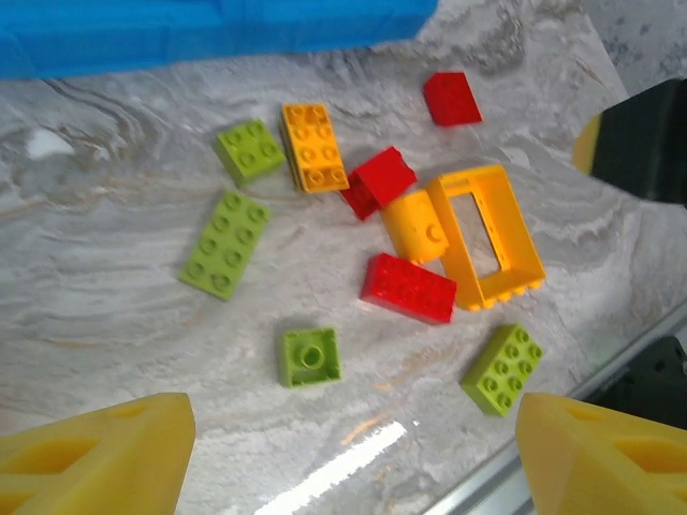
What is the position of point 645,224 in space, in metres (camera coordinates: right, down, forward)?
(0.317, -0.036, 0.445)

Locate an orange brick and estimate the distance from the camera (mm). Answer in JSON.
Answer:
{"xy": [312, 146], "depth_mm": 281}

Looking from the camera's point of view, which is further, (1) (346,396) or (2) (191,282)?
(1) (346,396)

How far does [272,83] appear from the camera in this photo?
0.303m

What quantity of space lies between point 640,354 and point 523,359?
0.164 m

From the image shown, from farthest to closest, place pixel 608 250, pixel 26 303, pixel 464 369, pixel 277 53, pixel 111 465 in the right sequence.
1. pixel 608 250
2. pixel 464 369
3. pixel 277 53
4. pixel 26 303
5. pixel 111 465

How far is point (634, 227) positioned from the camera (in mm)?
436

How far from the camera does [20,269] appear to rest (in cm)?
21.5

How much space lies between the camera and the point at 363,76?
338 millimetres

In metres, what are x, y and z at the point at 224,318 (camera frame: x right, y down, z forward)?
(-0.074, 0.036, 0.250)

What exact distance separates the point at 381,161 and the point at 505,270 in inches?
5.53

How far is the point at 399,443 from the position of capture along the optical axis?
0.275 m

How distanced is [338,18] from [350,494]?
0.303 m

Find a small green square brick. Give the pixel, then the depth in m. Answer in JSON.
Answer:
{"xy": [309, 357], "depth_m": 0.251}

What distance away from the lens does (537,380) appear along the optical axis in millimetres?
334

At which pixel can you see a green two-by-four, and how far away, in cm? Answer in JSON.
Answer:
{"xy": [227, 243], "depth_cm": 25.2}

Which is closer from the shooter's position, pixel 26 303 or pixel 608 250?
pixel 26 303

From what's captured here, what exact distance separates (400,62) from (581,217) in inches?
8.90

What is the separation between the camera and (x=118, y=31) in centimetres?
21.5

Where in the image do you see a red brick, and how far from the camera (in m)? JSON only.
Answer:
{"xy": [408, 288], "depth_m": 0.284}

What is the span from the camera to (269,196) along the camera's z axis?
28.1 cm
